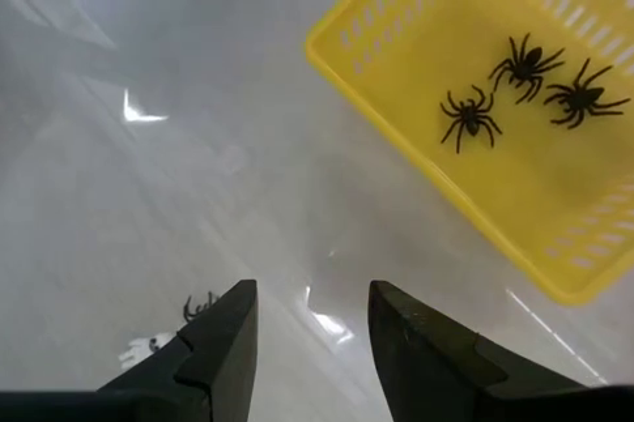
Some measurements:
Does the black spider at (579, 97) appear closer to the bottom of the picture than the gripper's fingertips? No.
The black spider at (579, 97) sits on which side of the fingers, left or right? Right.
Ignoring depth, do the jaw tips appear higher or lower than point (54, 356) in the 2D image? Higher.
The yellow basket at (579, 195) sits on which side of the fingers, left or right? Right.
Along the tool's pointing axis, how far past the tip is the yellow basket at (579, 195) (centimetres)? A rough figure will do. 10 centimetres.
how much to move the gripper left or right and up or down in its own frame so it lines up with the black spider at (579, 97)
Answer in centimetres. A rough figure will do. Right by 13 centimetres, up by 5 centimetres.
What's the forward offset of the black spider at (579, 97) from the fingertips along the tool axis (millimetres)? 113 millimetres.
